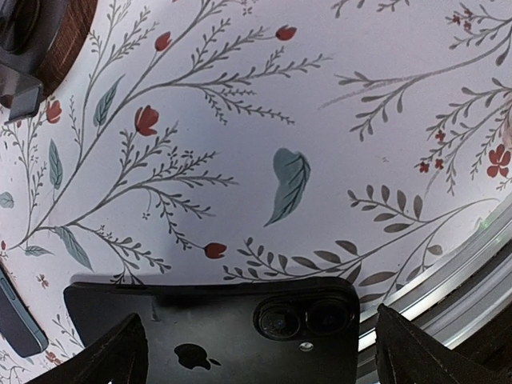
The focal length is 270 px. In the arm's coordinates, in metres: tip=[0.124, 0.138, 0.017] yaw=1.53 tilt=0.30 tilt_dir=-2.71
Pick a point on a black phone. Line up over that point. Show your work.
Black phone: at (283, 332)
Where the gripper would land: (262, 321)
Error right in the image ~ 0.009 m
Error up in the image ~ -0.005 m
Image right, in the arm's axes = (cos(yaw), sin(yaw)) = (cos(1.53), sin(1.53)) = (0.041, 0.999)
Image up, in the arm's axes = (-sin(yaw), cos(yaw)) = (-0.999, 0.041)
Move = error right * image right + error up * image up = 0.009 * (0.041, 0.999) + (-0.005) * (-0.999, 0.041) = (0.005, 0.009) m
New position = tip + move = (0.124, 0.138) + (0.005, 0.009) = (0.129, 0.147) m
Length of the move = sqrt(0.005**2 + 0.009**2) = 0.010 m
Lined up before the move (within 0.02 m)? 0.010 < 0.02, so yes
